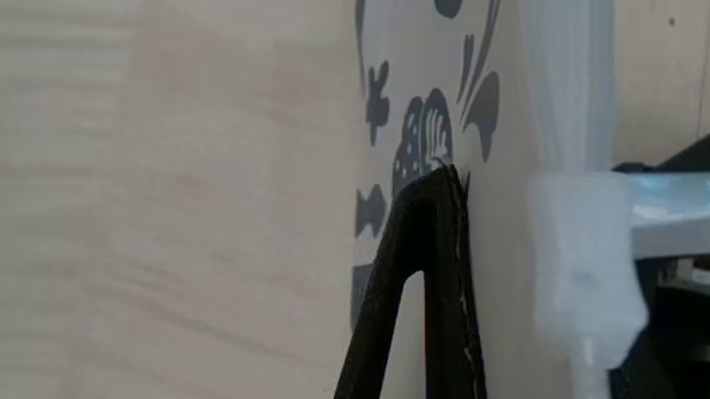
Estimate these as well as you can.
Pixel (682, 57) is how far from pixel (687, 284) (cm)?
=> About 33.6 cm.
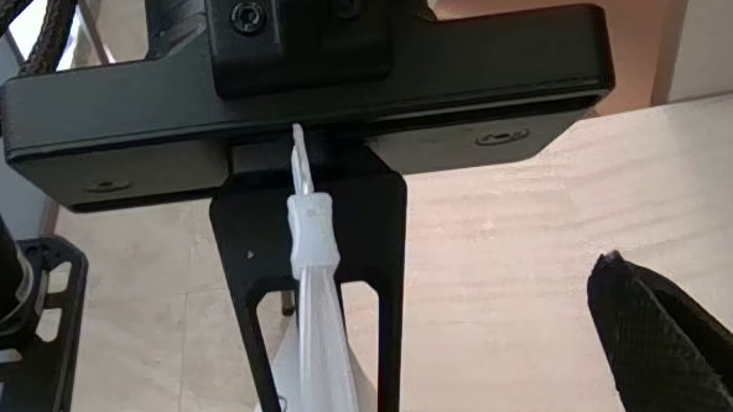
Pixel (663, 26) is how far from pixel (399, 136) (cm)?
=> About 30.5 cm.
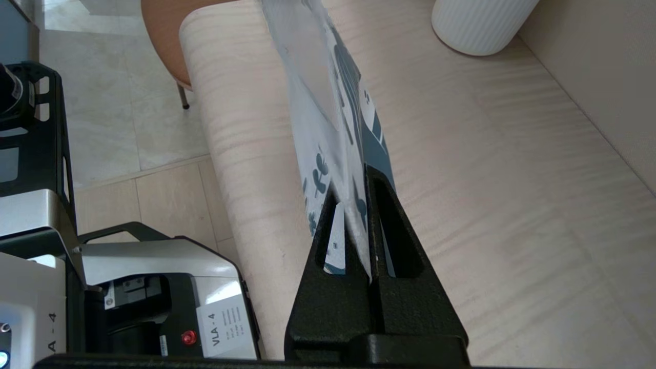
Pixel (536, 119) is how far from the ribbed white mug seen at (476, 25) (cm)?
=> About 11.0 cm.
